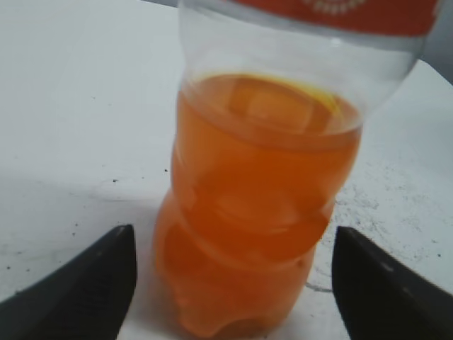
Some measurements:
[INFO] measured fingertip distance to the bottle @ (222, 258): 0.013m
